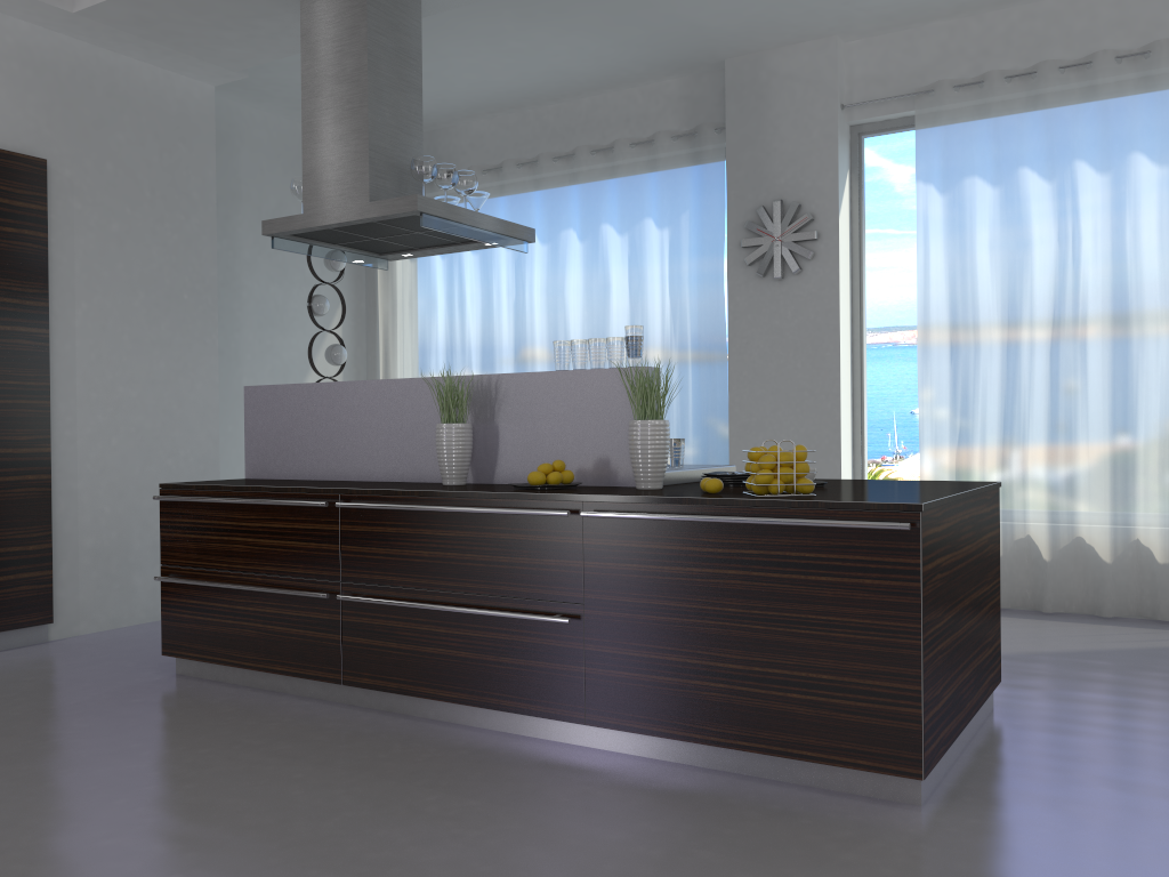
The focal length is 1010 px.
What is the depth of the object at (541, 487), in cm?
372.7
